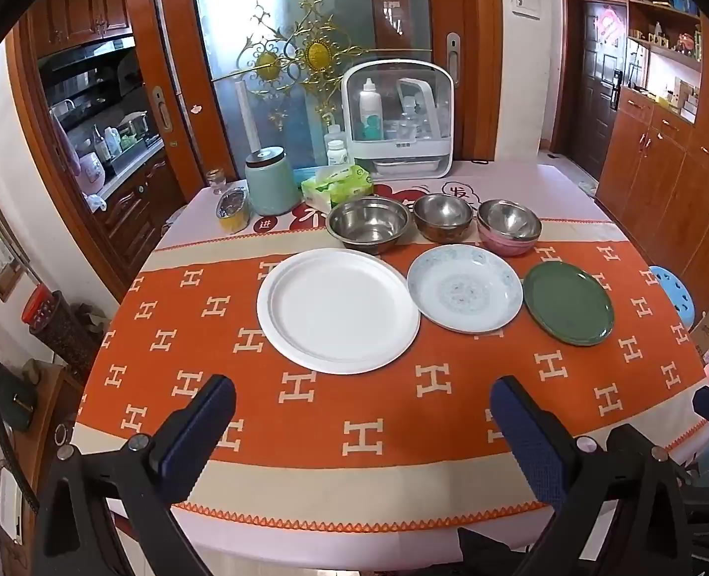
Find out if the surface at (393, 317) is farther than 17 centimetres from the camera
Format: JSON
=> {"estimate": true}
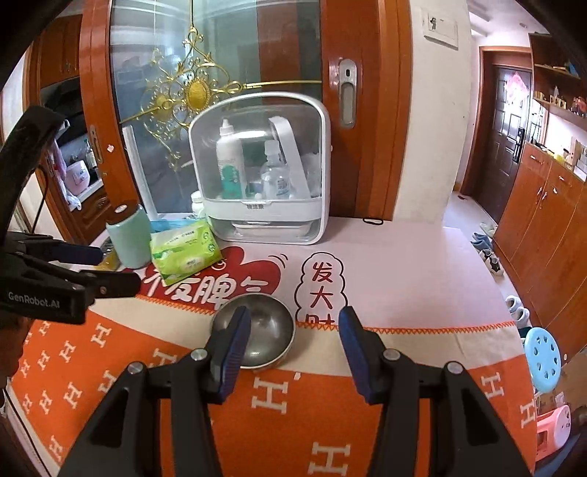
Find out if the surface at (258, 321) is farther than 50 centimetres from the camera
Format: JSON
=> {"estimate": false}
